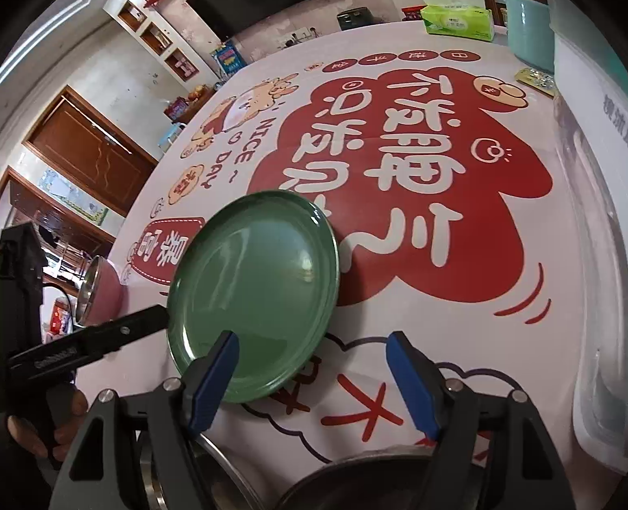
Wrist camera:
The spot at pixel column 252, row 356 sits 16.2 cm from the camera.
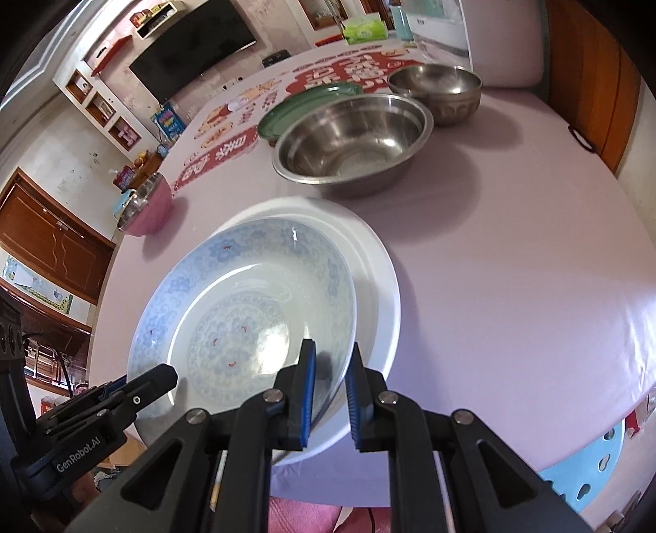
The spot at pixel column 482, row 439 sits 5.2 cm from the camera.
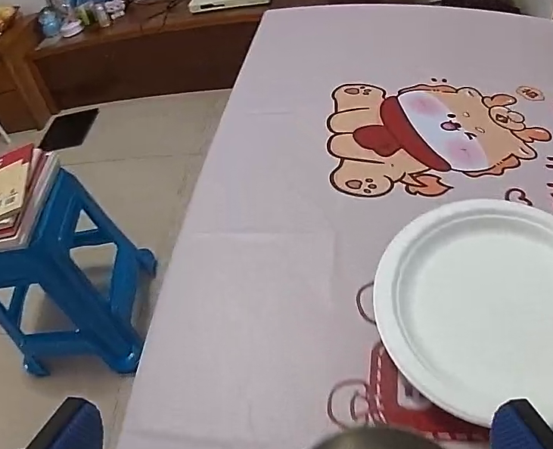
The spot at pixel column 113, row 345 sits 111.7 cm from the camera.
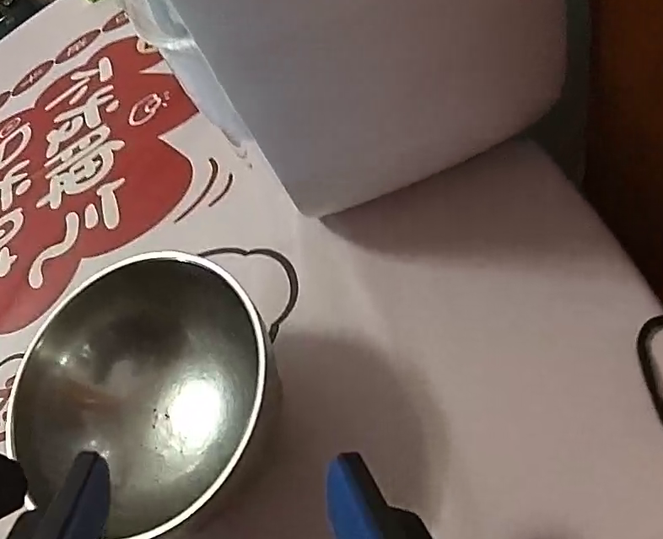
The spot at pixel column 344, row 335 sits 21.2 cm from the camera.
